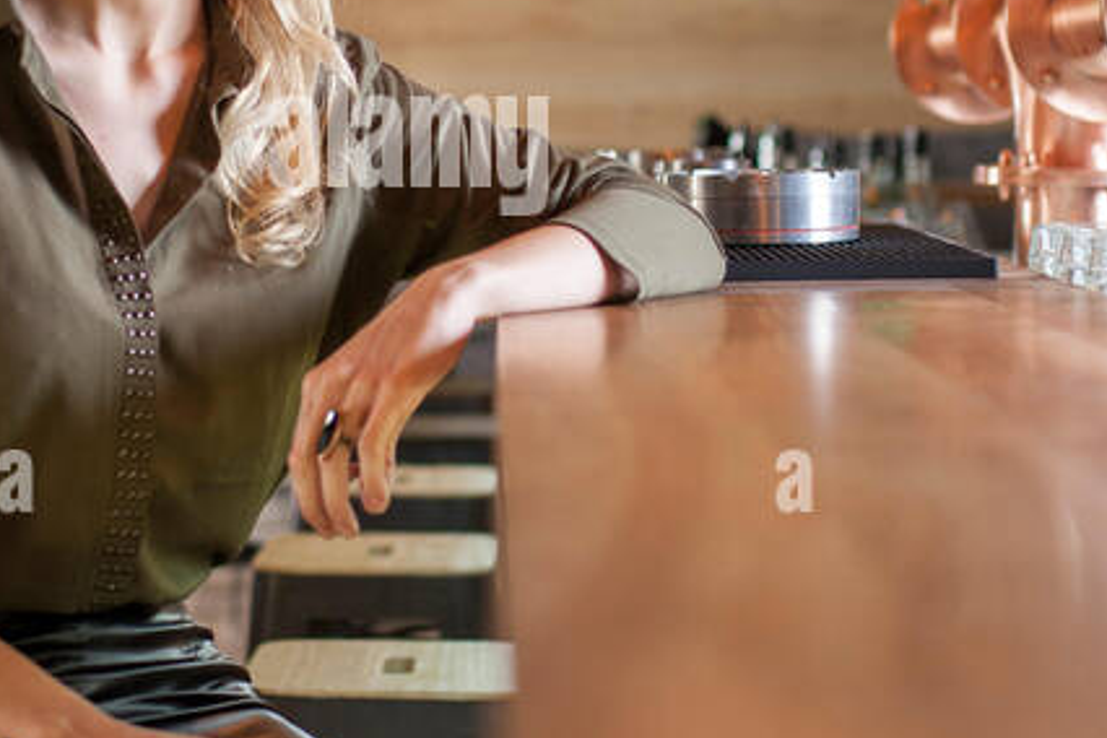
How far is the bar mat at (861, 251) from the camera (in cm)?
334.6
